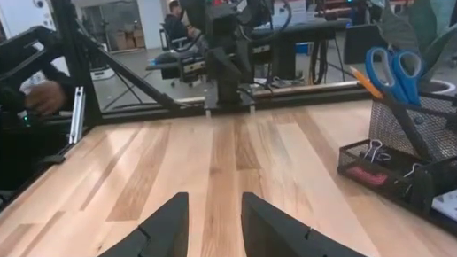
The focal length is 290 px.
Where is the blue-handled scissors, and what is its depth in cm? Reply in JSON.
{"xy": [398, 84], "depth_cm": 37.2}
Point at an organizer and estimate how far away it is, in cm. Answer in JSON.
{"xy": [441, 176], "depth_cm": 30.1}
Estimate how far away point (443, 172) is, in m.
0.303
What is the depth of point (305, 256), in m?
0.061
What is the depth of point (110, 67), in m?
0.712
